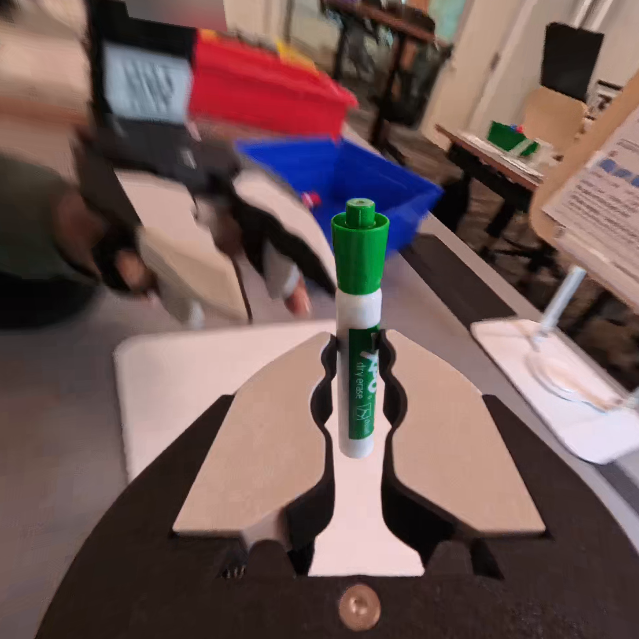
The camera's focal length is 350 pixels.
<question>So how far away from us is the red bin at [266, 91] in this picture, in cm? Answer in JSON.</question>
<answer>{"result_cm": 79.6}</answer>
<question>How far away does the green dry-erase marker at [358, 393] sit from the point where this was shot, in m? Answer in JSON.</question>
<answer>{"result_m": 0.145}</answer>
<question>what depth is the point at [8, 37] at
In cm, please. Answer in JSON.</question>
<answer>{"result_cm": 83.1}</answer>
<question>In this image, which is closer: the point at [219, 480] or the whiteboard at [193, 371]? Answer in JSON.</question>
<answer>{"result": "point at [219, 480]"}</answer>
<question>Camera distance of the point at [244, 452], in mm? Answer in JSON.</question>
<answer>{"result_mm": 78}</answer>
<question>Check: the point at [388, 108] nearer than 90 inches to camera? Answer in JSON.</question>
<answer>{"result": false}</answer>
